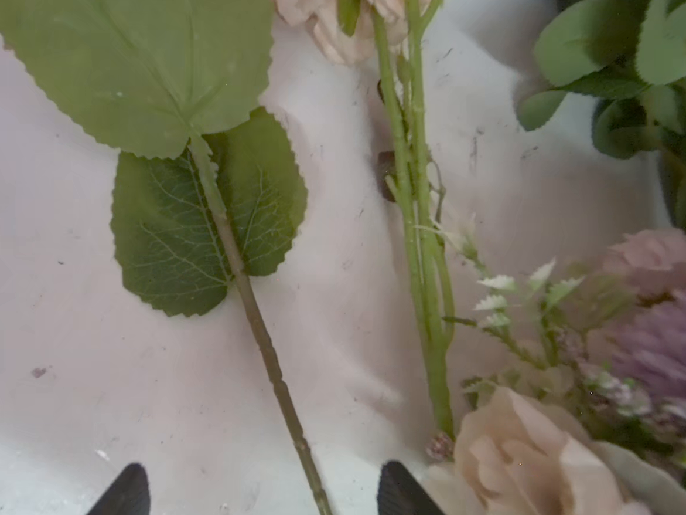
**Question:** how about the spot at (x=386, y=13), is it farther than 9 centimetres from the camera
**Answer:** yes

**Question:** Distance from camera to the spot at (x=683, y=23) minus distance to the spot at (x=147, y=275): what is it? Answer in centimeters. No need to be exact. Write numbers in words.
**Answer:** three centimetres

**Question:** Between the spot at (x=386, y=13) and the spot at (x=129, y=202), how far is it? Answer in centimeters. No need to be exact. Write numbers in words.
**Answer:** twelve centimetres

